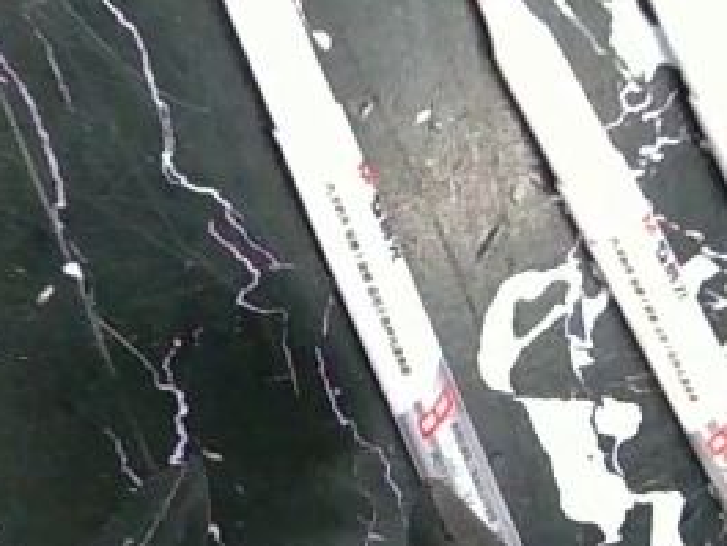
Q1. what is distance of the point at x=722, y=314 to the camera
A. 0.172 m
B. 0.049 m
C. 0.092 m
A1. A

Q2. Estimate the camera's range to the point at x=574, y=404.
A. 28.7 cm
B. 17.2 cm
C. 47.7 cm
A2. B

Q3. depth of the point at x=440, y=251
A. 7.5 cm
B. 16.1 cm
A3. B

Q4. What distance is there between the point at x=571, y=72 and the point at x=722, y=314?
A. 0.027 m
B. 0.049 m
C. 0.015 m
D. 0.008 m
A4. B

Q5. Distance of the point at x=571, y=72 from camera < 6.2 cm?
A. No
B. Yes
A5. A

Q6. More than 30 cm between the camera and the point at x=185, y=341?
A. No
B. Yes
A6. A

